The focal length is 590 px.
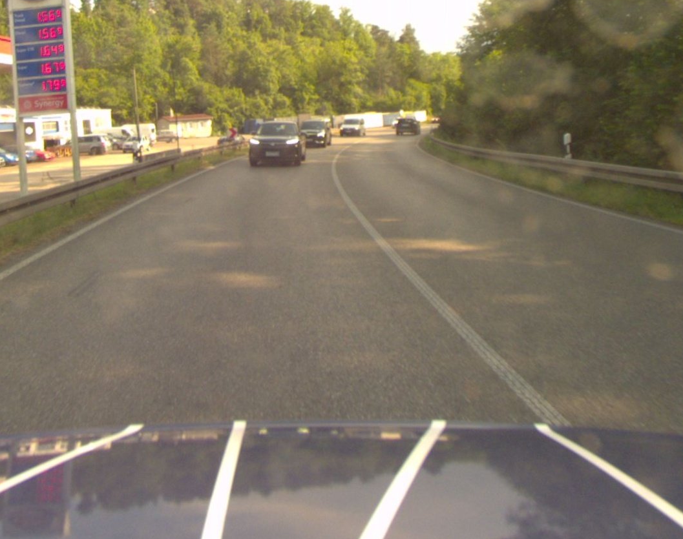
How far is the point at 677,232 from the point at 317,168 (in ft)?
40.6

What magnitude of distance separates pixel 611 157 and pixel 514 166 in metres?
3.13

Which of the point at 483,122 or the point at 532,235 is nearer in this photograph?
the point at 532,235

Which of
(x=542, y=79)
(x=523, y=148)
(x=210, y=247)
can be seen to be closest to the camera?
(x=210, y=247)

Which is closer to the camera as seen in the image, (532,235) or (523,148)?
(532,235)

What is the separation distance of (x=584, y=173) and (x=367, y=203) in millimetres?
4614

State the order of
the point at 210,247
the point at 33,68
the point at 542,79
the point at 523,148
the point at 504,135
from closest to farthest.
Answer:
1. the point at 210,247
2. the point at 33,68
3. the point at 542,79
4. the point at 523,148
5. the point at 504,135

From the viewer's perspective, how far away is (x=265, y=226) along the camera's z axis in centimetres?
960

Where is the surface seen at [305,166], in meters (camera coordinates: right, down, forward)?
(-1.39, -3.75, 21.45)

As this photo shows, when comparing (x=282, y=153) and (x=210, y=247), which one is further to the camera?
(x=282, y=153)

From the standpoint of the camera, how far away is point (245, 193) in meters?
13.6

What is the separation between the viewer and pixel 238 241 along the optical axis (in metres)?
8.41

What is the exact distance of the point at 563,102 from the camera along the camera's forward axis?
16.6 m

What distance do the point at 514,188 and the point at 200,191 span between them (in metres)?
7.60

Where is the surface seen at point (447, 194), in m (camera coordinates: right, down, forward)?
(2.31, -1.77, 14.02)

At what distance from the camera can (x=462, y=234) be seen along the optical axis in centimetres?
930

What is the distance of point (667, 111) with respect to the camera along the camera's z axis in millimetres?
11858

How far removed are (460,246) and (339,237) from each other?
166cm

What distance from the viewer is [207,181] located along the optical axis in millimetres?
16248

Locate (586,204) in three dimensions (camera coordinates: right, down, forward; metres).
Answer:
(4.59, -1.37, 12.38)

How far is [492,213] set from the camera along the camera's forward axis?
11278mm

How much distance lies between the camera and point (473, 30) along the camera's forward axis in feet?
169

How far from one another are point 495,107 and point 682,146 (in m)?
13.1
